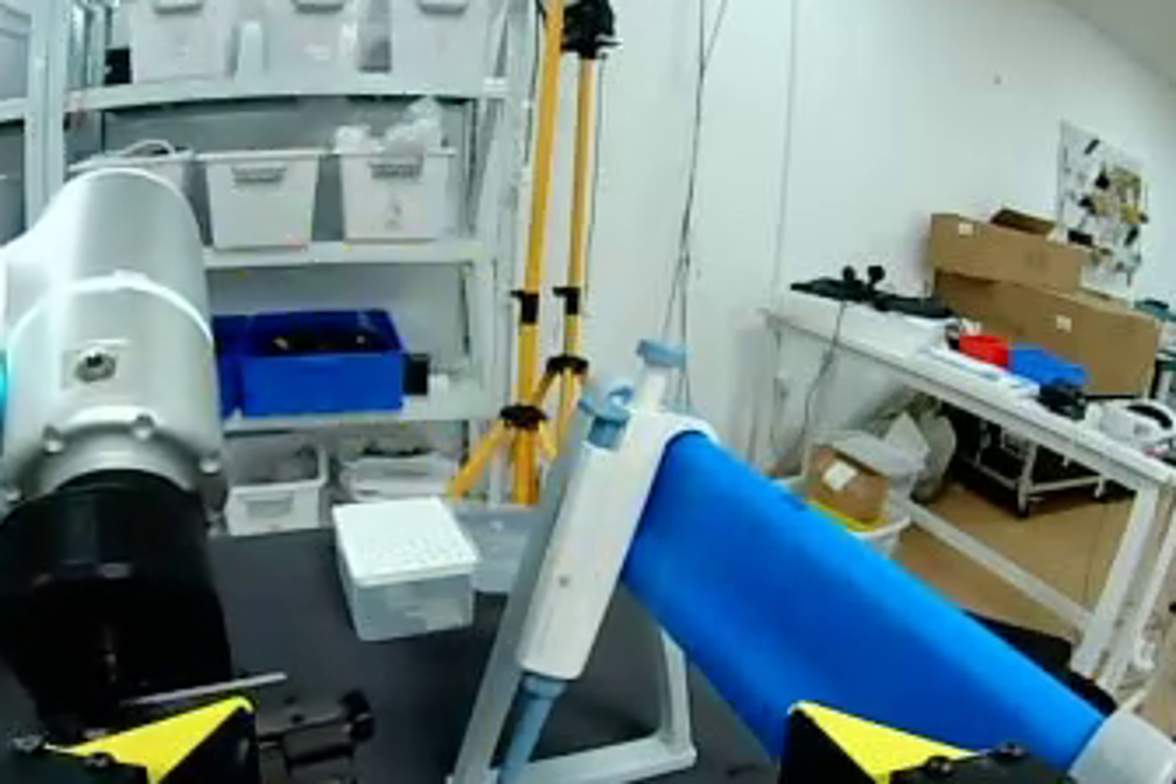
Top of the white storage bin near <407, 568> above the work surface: 64 mm
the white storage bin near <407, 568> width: 110 mm
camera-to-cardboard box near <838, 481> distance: 2090 mm
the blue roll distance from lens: 216 mm
